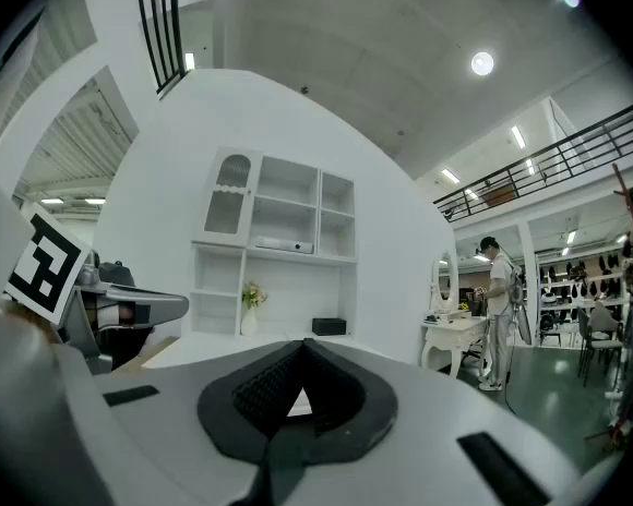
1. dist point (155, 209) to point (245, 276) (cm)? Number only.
82.9
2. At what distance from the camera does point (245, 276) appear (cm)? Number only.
100.1
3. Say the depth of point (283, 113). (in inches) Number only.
56.4
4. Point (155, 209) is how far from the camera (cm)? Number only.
85.0
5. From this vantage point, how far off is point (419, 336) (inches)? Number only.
58.6
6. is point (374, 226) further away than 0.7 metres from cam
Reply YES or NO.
YES
